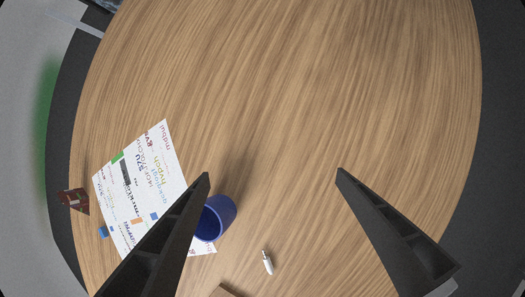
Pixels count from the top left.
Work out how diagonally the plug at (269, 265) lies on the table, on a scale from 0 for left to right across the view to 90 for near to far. 73°
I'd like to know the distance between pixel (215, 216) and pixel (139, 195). 15.6 centimetres
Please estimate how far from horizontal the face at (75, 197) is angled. 89°
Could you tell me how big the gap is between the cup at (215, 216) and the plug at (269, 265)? 5.2 centimetres
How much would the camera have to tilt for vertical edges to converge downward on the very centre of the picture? 13°
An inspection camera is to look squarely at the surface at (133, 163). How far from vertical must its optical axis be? 0°
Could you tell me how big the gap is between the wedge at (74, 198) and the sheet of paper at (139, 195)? 5.4 centimetres
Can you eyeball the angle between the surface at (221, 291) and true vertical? 89°
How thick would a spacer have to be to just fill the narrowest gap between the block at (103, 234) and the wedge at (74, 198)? 7.2 centimetres
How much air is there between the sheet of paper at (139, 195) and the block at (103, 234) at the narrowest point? 1.1 centimetres
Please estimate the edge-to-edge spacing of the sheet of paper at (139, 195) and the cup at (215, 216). 1.7 centimetres
